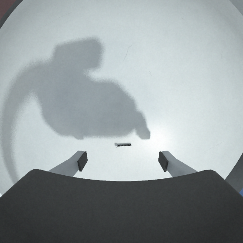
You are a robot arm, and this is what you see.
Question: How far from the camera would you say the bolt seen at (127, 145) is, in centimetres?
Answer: ~14.0 cm.

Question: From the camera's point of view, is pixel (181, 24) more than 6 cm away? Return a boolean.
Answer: True

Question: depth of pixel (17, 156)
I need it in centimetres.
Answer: ~15.2 cm.

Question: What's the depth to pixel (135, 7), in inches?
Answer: ~4.1 in.

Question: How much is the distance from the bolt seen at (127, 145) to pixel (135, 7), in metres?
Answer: ~0.222 m.

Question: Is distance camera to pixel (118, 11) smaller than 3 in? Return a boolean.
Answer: False

